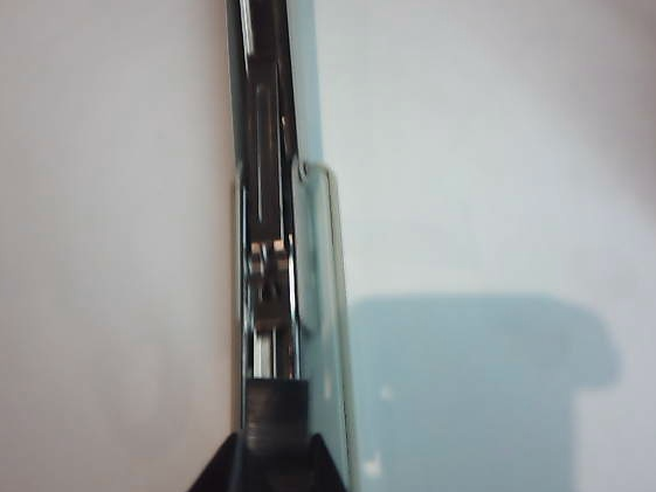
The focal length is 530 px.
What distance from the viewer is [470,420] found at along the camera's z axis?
6.25 inches

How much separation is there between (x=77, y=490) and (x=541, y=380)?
0.148 meters

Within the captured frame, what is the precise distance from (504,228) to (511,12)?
8.5 cm

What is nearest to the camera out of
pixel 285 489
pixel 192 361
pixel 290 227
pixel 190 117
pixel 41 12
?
pixel 285 489

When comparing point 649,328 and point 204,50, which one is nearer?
point 649,328

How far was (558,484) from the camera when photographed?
15.1 cm

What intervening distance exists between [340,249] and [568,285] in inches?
2.84

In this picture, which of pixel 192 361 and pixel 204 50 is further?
pixel 204 50

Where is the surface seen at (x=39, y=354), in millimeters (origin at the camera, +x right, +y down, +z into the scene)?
(-100, 38, 184)

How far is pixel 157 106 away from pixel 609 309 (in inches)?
6.88

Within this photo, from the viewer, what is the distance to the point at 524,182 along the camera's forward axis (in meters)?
0.178

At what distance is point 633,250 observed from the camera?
16.6cm

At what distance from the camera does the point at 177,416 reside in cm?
17.1

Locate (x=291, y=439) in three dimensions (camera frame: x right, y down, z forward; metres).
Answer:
(-0.006, 0.035, 0.095)

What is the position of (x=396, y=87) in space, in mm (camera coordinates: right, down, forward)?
(25, -58, 195)

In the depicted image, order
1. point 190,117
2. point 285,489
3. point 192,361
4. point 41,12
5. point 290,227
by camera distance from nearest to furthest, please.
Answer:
point 285,489 < point 290,227 < point 192,361 < point 190,117 < point 41,12

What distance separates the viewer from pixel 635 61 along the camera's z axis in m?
0.185

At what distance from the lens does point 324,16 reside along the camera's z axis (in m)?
0.209

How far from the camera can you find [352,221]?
18.2cm

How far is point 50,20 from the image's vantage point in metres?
0.229

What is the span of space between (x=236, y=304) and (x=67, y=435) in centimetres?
6.9

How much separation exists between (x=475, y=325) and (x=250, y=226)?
0.076 metres

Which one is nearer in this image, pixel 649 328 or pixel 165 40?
pixel 649 328
